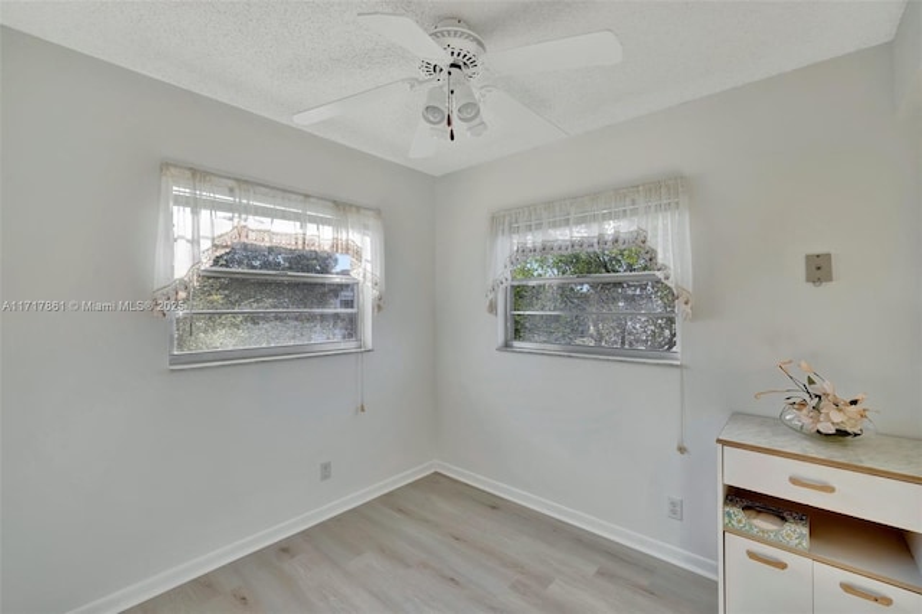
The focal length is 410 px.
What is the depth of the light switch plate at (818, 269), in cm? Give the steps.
Endpoints: (818, 253), (818, 285)
Actual size: about 14.7 cm
Size in the image = 285 - 253 = 32 px
Distance from the camera = focal length * actual size / size in the image = 410 * 14.7 / 32 = 188.3 cm
